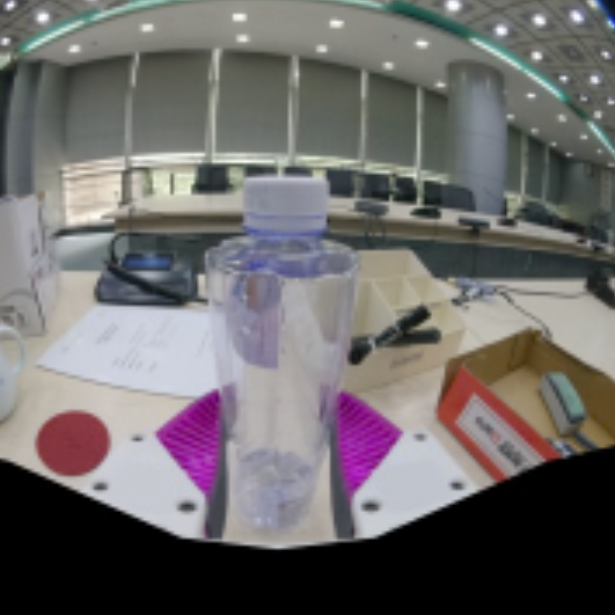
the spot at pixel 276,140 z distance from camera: 4.57 meters
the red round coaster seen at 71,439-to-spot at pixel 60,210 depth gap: 3.37 meters
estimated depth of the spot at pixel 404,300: 0.44 meters
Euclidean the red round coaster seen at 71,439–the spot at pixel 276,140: 5.28 meters
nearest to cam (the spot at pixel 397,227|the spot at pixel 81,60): the spot at pixel 397,227
